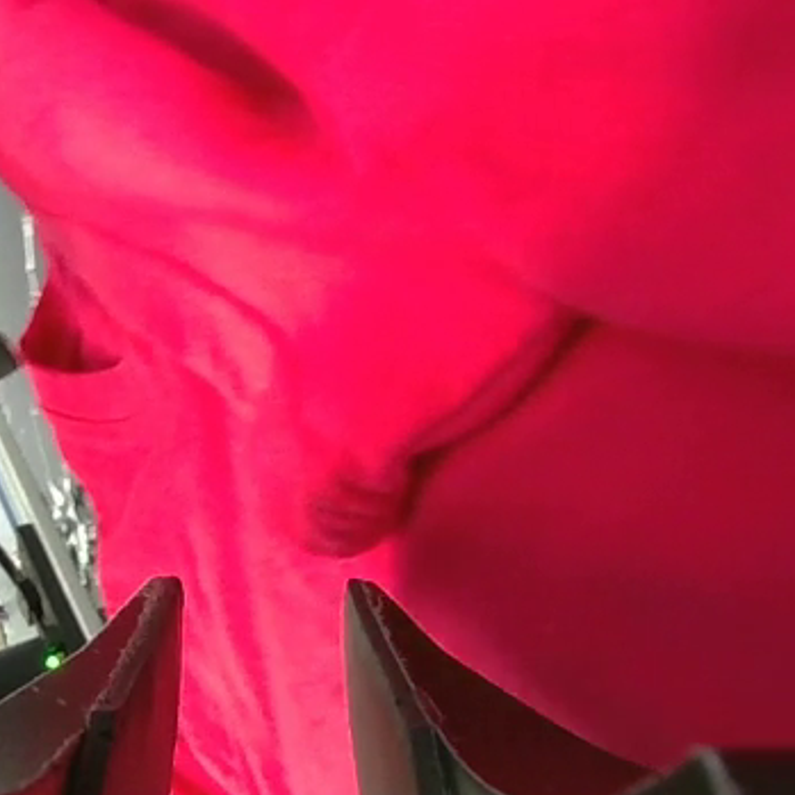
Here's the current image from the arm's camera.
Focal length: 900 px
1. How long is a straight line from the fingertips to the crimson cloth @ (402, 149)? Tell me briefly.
roughly 7.6 centimeters
